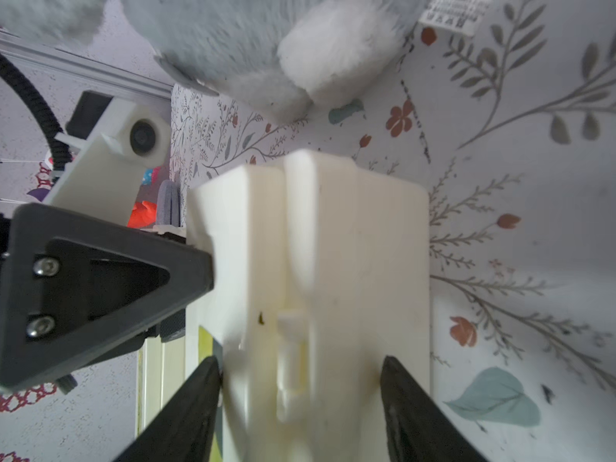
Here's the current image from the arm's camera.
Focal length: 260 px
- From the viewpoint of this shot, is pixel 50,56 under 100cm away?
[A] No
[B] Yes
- [B]
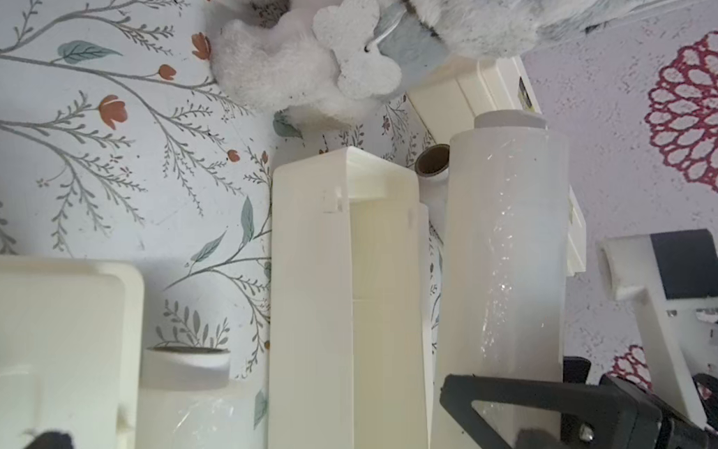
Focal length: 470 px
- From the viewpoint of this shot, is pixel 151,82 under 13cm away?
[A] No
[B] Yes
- [A]
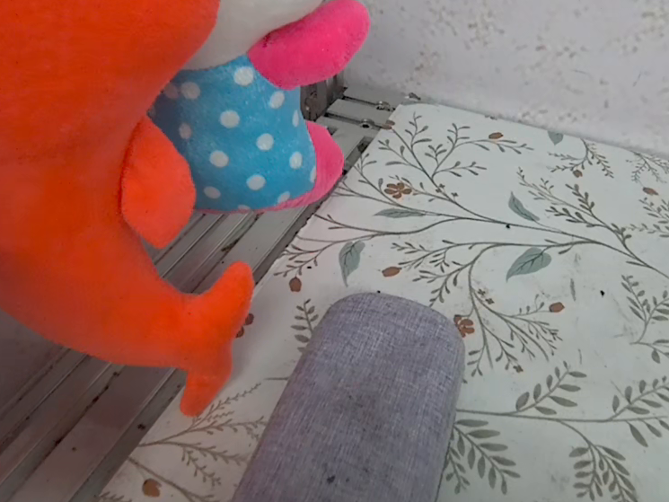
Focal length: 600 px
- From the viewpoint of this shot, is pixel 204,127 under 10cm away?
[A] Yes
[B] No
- [B]
